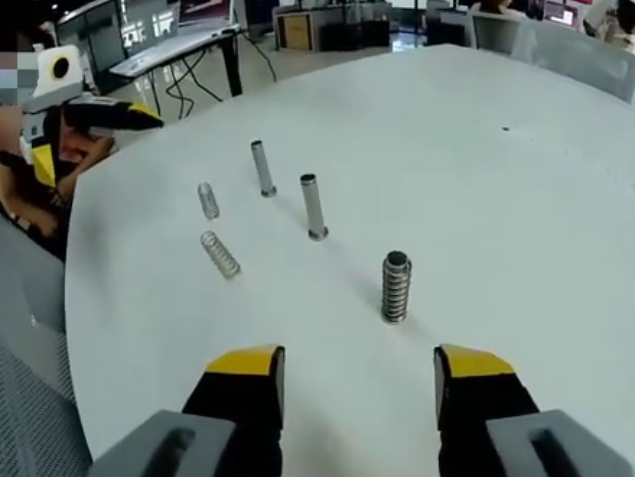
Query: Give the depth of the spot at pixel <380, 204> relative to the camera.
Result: 29.9 cm.
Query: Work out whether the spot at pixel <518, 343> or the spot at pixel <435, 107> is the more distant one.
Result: The spot at pixel <435, 107>.
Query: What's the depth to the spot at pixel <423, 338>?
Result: 18.4 cm.
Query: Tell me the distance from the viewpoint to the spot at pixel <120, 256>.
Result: 28.6 cm.
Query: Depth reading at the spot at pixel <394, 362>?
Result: 17.6 cm.
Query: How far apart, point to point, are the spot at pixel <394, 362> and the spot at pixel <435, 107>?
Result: 48.7 cm.
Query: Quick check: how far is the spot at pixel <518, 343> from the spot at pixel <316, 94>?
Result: 58.3 cm.
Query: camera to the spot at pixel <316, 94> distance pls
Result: 59.2 cm.
